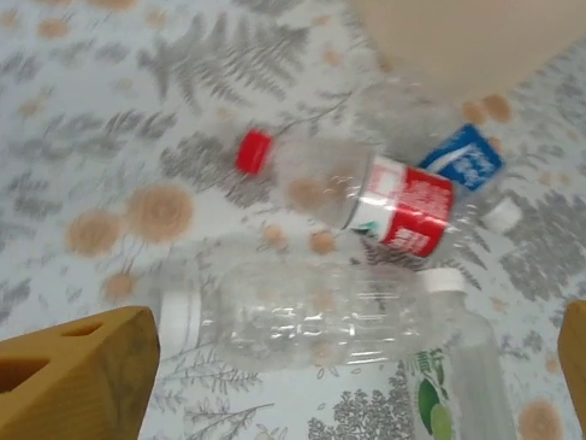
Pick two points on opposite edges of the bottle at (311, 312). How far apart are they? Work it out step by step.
True size ≈ 6.0 cm
Endpoints: (311, 264), (311, 364)
Size in pixels = 364 - 264 = 100 px
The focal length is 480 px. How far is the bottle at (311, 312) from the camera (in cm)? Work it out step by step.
Depth = focal length · true size / size in pixels = 480 · 6.0 / 100 = 28.8 cm
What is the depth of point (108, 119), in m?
0.335
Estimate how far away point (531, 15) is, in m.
0.357
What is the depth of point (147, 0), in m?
0.394
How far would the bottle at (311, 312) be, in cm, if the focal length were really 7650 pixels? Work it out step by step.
Depth = focal length · true size / size in pixels = 7650 · 6.0 / 100 = 459.0 cm
